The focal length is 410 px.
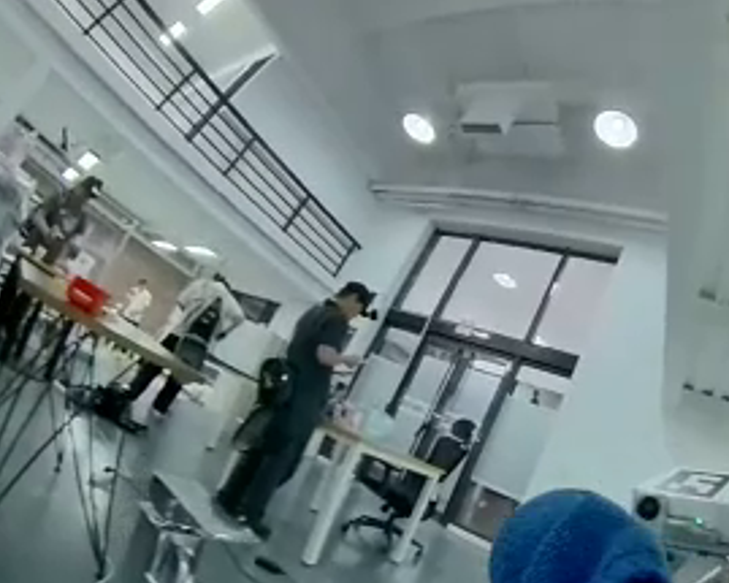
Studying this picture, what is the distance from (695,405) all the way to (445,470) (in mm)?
2998

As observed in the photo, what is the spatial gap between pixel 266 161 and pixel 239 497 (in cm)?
538.1

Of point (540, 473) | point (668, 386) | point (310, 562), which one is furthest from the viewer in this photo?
point (540, 473)

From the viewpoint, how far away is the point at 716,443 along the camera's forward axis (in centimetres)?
299.1

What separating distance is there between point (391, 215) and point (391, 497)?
587.8 centimetres

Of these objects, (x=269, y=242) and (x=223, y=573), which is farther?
(x=269, y=242)

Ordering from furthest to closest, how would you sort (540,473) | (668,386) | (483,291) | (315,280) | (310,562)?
1. (315,280)
2. (483,291)
3. (540,473)
4. (668,386)
5. (310,562)

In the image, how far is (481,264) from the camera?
6.74m

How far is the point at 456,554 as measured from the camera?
3.48 meters

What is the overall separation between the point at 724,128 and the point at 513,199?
483.9 cm

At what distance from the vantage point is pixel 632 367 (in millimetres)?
4034

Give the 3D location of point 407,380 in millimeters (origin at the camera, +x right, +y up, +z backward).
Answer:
(608, -1330, -6262)

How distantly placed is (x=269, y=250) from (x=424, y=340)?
2.72 metres

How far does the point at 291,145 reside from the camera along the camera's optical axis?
22.878 feet

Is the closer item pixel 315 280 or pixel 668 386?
pixel 668 386

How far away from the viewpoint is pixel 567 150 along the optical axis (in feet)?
18.61

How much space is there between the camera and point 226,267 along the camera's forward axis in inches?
286.50

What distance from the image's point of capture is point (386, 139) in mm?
7607

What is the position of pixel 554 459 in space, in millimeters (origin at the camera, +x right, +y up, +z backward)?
(2045, -1885, -4039)

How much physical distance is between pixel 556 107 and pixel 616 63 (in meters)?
0.99

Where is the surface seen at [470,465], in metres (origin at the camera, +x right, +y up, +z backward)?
(1.257, -2.241, -4.964)

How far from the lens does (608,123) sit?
14.528 feet

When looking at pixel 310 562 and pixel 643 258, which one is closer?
pixel 310 562
